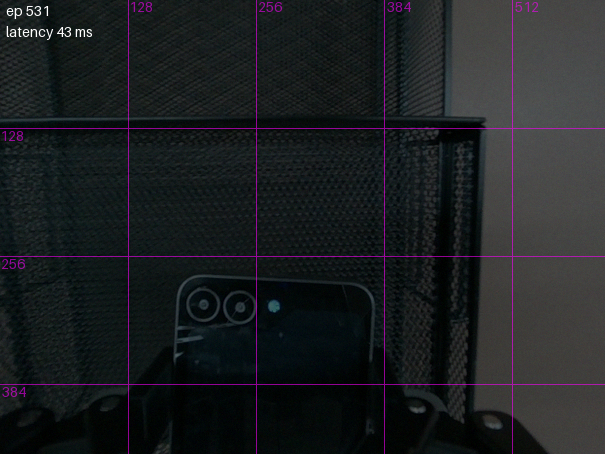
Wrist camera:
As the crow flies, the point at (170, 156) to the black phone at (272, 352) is 19 centimetres.
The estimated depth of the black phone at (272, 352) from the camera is 14 centimetres.
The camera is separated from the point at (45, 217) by 26 centimetres.
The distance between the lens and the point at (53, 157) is 27 centimetres.
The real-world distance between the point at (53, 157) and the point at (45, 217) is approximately 5 centimetres.
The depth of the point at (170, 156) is 28 centimetres.
